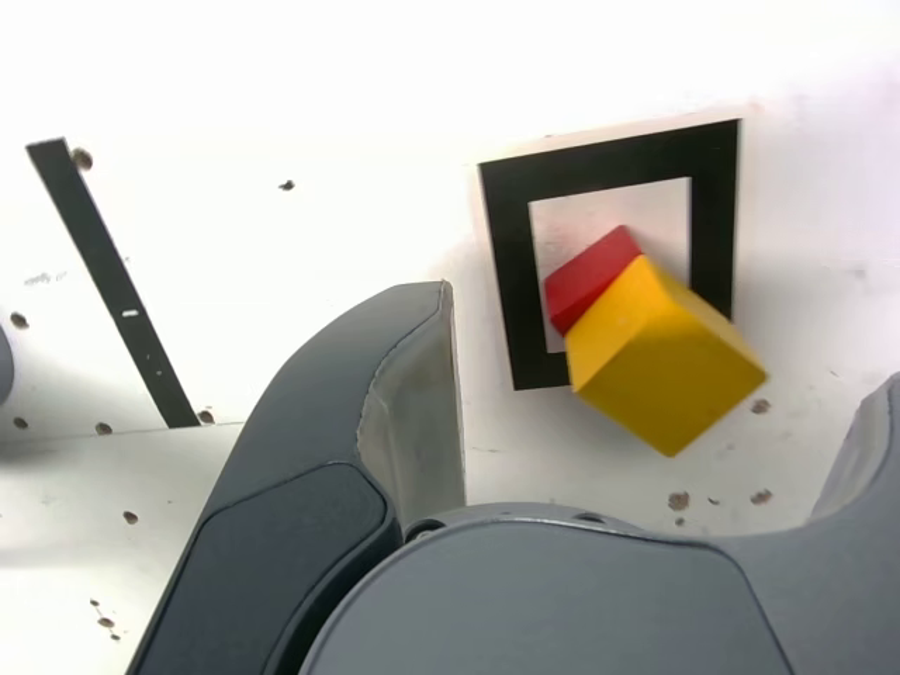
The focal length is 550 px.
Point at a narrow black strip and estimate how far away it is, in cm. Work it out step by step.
Position in the image: (111, 279)
Opposite edges: (44, 143), (185, 424)
Size in pixels = √((185 − 44)² + (424 − 143)²) = 314 px
Real size ≈ 14.7 cm
Distance from the camera = focal length × real size / size in pixels = 550 × 14.7 / 314 = 25.7 cm
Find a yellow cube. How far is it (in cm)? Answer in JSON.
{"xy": [664, 353], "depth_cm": 15.9}
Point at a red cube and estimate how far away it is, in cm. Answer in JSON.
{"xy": [591, 276], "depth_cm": 20.4}
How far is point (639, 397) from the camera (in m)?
0.167
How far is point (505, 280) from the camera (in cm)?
23.7
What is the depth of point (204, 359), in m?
0.273
